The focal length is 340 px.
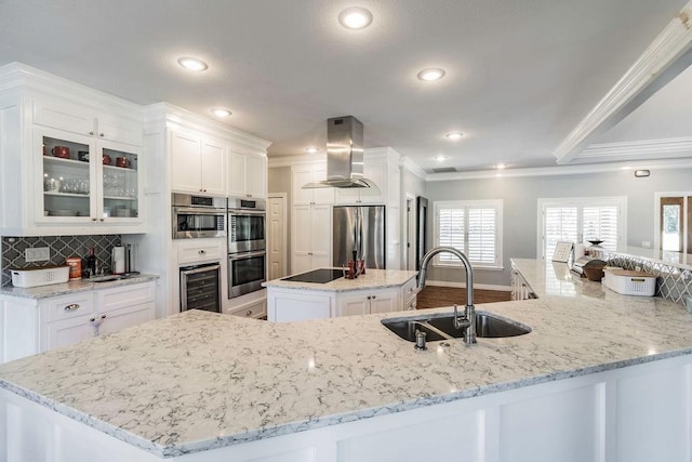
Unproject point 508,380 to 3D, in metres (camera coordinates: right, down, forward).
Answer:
(0.50, 0.46, 1.04)

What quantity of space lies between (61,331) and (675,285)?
4090 mm

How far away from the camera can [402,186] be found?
534 cm

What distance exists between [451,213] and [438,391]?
21.3 ft

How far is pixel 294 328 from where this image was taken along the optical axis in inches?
59.6

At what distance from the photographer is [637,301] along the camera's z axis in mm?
2129

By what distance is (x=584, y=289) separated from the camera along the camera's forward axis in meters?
2.56

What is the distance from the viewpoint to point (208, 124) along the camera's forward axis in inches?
134

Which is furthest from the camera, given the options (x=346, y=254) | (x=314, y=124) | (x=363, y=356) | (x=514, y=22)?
(x=346, y=254)

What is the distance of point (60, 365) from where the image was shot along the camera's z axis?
3.67 ft

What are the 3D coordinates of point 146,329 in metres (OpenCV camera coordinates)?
(-0.88, 0.44, 1.48)

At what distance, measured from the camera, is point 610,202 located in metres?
6.00

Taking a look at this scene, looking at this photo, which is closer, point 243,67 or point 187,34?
point 187,34

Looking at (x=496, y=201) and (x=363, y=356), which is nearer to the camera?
(x=363, y=356)

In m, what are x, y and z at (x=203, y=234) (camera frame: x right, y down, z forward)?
(-1.45, 0.03, 3.41)

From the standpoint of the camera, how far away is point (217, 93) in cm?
276

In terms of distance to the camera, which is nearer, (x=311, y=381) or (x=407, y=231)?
(x=311, y=381)

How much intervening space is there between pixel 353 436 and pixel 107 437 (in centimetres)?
63

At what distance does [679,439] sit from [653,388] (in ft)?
0.91

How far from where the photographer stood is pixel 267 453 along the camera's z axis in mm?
814

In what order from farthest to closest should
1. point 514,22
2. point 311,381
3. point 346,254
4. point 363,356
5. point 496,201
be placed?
point 496,201 > point 346,254 > point 514,22 > point 363,356 > point 311,381

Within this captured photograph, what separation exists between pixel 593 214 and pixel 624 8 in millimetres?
5509

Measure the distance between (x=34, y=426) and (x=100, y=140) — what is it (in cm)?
249
